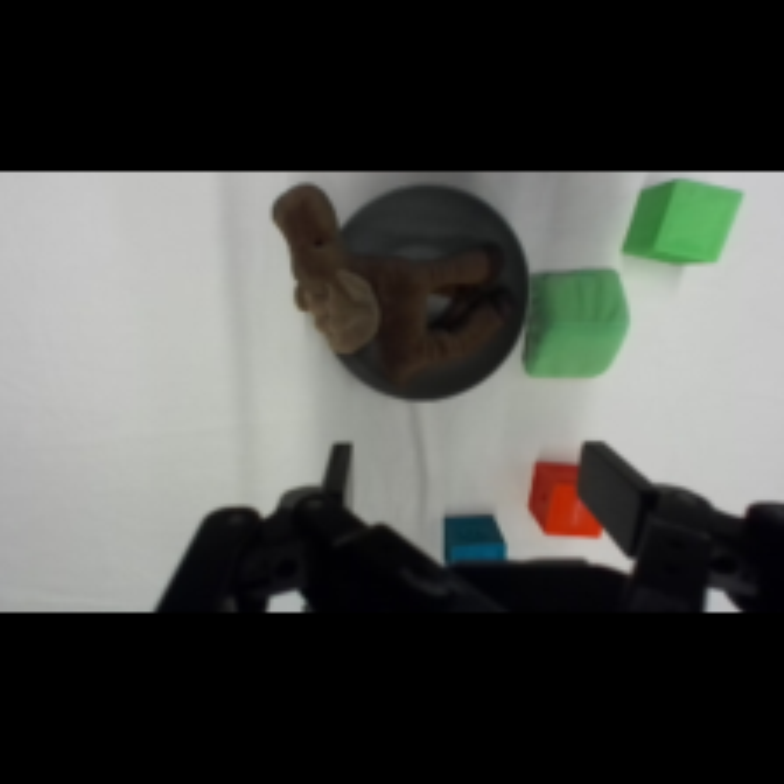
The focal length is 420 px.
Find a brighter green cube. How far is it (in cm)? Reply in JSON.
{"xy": [684, 222], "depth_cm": 34.6}
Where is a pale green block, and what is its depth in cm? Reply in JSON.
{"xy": [575, 323], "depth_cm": 37.5}
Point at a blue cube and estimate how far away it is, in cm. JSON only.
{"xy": [470, 537], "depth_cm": 43.2}
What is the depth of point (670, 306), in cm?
41.4
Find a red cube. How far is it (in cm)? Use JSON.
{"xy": [561, 498], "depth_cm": 40.9}
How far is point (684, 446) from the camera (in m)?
0.45
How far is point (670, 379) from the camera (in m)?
0.43
